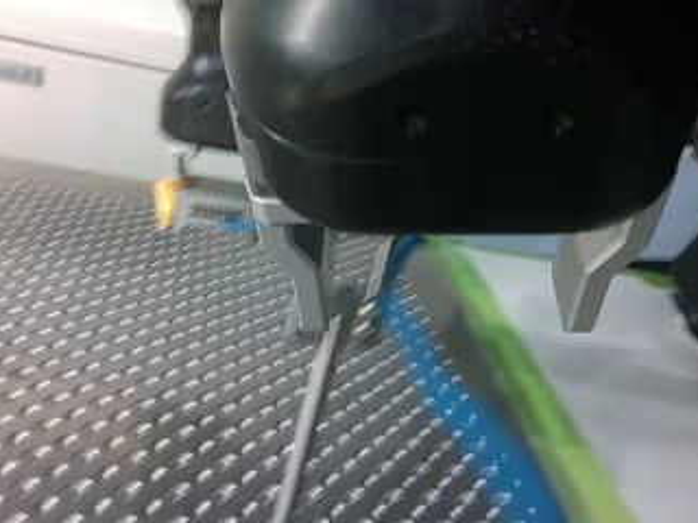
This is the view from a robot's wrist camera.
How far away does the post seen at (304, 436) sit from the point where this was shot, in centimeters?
Around 24.3 cm
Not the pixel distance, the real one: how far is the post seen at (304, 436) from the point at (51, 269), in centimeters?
Around 28.1 cm
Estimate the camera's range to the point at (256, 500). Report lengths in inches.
Around 11.7 in
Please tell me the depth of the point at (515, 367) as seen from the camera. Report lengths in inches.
Around 18.5 in
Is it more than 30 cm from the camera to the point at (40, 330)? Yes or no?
Yes
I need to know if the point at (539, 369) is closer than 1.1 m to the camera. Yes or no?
Yes
